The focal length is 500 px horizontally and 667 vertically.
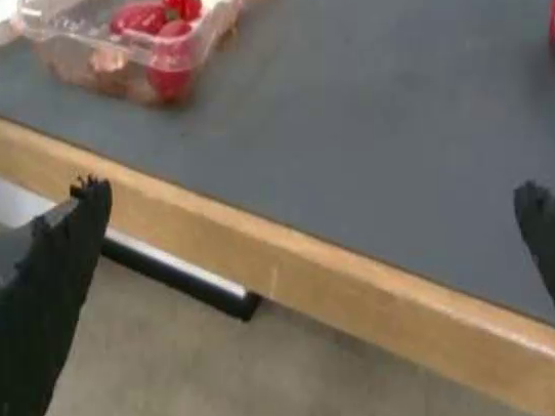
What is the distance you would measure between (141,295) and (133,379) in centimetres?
20.8

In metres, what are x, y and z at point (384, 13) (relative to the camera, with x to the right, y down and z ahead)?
(0.080, -0.108, 0.367)

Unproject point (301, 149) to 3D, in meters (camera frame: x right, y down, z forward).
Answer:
(0.012, -0.021, 0.236)

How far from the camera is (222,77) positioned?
28.4cm

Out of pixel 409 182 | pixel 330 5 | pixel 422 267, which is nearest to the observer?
pixel 422 267

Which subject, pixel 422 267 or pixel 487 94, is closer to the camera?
pixel 422 267

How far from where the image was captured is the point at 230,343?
117.4 centimetres

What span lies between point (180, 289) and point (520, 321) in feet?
3.836

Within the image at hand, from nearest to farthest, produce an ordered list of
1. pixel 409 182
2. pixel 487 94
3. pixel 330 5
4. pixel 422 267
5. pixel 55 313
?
1. pixel 55 313
2. pixel 422 267
3. pixel 409 182
4. pixel 487 94
5. pixel 330 5

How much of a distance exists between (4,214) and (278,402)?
2.959ft

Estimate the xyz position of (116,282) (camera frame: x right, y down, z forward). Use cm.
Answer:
(-41.4, 14.3, 128.8)

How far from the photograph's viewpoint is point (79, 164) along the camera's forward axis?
8.76 inches

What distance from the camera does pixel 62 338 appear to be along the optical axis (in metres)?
0.111

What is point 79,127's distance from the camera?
9.44 inches

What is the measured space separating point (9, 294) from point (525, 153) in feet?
0.766

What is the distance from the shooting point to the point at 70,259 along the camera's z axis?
11.8 cm

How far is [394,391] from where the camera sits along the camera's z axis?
44.07 inches

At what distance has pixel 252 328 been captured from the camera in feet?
3.979

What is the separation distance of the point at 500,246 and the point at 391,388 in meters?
0.989

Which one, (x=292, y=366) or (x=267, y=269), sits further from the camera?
(x=292, y=366)

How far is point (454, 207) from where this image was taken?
0.211 metres

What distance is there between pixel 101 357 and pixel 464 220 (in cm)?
107.2

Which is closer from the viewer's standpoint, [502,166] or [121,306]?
[502,166]
